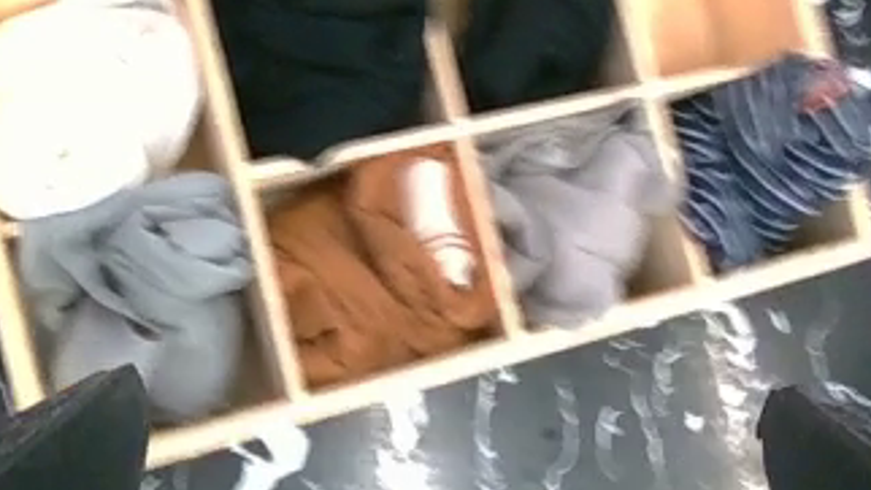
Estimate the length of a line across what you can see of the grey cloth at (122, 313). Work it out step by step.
Real size ~ 6.4 cm
Endpoints: (46, 336), (249, 277)
Apparent size = sqrt((249 - 46)**2 + (336 - 277)**2) = 211 px
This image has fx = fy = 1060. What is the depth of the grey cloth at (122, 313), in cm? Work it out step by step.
Depth = focal length * real size / apparent size = 1060 * 6.4 / 211 = 32.2 cm
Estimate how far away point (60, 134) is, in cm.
31.9
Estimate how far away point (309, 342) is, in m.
0.343
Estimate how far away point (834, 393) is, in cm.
45.3
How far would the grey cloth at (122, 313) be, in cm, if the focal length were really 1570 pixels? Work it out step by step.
Depth = focal length * real size / apparent size = 1570 * 6.4 / 211 = 47.6 cm
